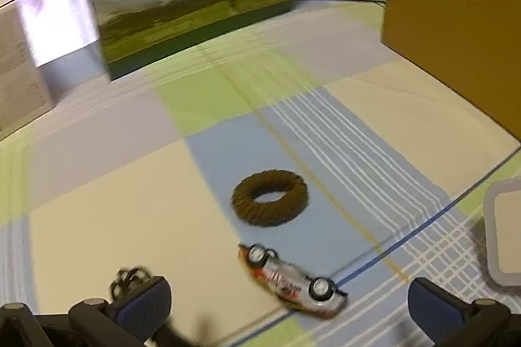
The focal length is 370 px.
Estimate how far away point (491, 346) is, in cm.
7.7
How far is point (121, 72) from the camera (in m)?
0.365
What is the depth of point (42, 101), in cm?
31.8
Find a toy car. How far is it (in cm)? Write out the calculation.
Position in the image: (292, 285)
Edges: (241, 259), (341, 308)
Span in pixels = sqrt((341 - 241)^2 + (308 - 259)^2) = 111 px
True span ≈ 5.9 cm
Distance = focal length * true span / span in pixels = 370 * 5.9 / 111 = 19.7 cm
